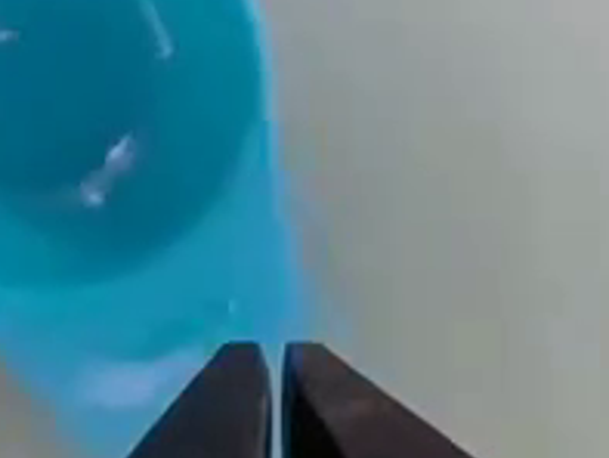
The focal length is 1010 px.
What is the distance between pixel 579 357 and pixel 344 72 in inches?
2.50

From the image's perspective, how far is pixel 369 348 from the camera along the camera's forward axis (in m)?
0.173

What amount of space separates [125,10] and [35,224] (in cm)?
3.7

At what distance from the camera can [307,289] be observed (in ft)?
0.562

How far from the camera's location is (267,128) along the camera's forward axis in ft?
0.551

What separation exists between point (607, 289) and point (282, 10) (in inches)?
2.90

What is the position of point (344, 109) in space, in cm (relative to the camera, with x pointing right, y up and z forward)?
(0.6, 2.0, 17.3)

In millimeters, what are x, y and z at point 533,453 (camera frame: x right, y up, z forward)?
(39, -38, 178)

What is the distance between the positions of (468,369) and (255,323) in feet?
0.124

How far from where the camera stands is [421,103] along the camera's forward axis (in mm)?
175

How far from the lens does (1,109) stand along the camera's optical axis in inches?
6.07

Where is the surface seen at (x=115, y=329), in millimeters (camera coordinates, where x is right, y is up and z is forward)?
(-31, -16, 163)

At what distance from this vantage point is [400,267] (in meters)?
0.174

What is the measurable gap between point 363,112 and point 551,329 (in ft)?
0.162

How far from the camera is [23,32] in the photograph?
15.3 centimetres

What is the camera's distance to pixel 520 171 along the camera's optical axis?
0.178 meters

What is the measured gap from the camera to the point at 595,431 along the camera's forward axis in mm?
180

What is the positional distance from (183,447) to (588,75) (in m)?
0.124
